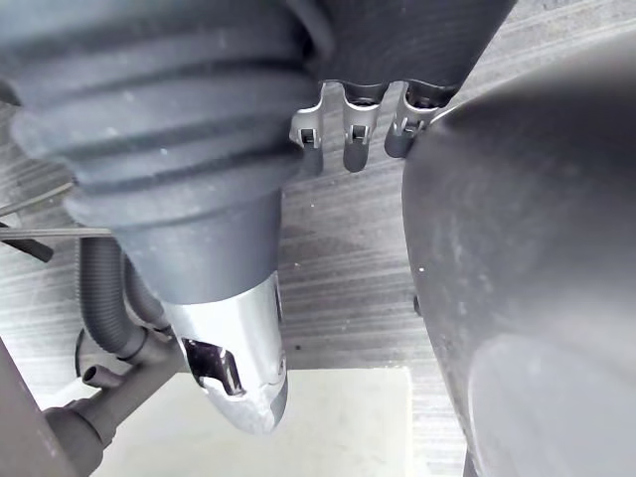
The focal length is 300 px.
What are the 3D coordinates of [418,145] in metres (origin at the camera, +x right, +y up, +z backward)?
(0.033, 0.032, -0.091)

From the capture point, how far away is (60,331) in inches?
32.27

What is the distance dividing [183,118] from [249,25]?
0.68 inches

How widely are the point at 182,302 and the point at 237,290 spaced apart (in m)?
0.012

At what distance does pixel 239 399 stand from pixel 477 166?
3.07 inches

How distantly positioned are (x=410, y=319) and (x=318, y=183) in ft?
1.127

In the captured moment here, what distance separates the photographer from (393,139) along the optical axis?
141mm

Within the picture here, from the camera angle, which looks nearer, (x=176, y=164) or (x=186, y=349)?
(x=176, y=164)

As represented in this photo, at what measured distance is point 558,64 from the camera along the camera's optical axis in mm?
72

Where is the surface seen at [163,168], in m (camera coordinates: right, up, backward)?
(-0.025, 0.014, -0.051)

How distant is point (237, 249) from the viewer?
0.060 metres

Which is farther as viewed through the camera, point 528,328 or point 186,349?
point 186,349

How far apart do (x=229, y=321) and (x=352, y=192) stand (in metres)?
0.552

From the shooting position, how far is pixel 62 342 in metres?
0.824

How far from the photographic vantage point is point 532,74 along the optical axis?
74mm

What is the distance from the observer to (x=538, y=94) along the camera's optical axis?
67mm

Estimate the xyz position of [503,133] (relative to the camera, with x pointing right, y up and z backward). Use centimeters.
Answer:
(4.5, 2.7, -6.9)

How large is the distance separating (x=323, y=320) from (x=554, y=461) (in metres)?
0.666

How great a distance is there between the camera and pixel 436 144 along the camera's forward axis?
0.264 ft

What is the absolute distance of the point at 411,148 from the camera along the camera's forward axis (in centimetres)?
12.1

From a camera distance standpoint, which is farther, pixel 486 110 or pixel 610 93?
pixel 486 110
